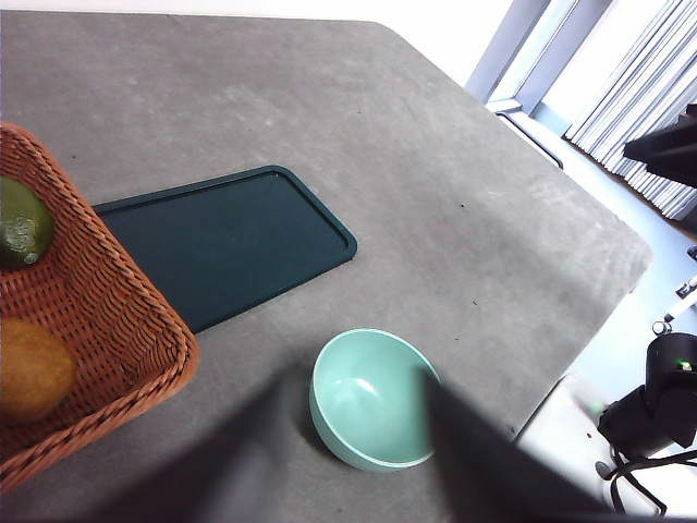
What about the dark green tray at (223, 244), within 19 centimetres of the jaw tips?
no

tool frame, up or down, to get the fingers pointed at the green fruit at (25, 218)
down

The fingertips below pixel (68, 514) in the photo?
no

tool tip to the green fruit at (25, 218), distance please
35.5 centimetres

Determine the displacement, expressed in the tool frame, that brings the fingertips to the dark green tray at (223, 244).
13.8 centimetres left, 9.0 centimetres down, 37.7 centimetres forward

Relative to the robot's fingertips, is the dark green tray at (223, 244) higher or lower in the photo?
higher

